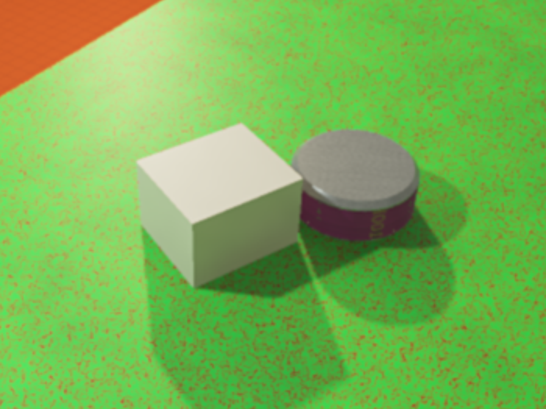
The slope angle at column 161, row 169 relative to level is 0 degrees.
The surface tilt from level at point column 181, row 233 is 90 degrees.
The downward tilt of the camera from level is 40 degrees.
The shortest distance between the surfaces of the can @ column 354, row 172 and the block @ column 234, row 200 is 1.0 centimetres.
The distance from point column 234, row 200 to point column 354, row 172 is 9.4 centimetres.
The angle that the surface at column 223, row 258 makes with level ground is 90 degrees.
